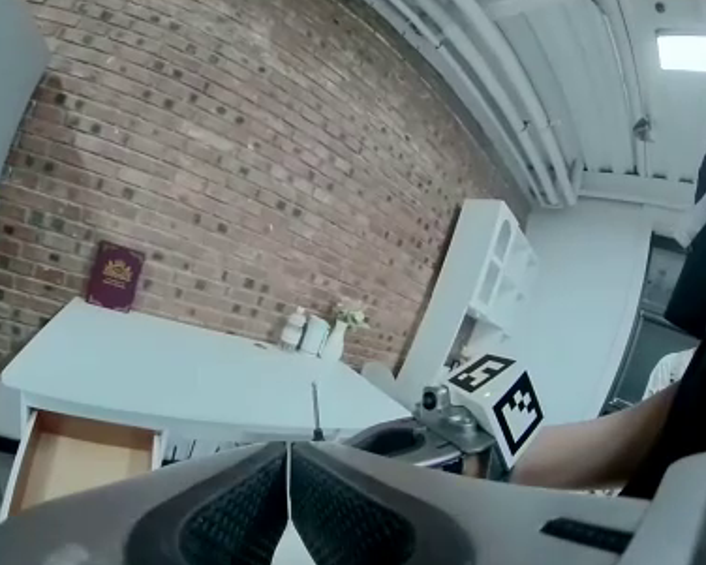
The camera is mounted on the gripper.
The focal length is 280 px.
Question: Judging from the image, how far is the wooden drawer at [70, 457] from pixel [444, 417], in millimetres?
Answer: 747 millimetres.

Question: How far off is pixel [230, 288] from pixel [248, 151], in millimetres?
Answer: 543 millimetres.

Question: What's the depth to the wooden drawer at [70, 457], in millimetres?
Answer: 359 millimetres.

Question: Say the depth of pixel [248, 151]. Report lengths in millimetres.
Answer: 988 millimetres.

